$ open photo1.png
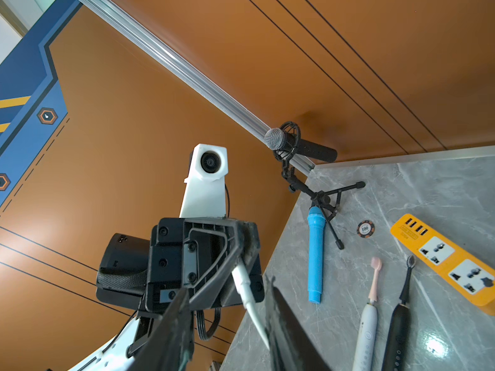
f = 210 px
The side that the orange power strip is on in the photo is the right.
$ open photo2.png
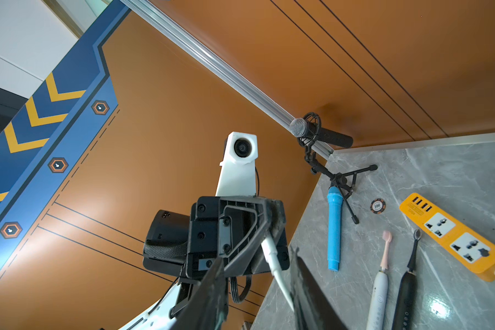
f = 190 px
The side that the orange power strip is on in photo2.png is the right.
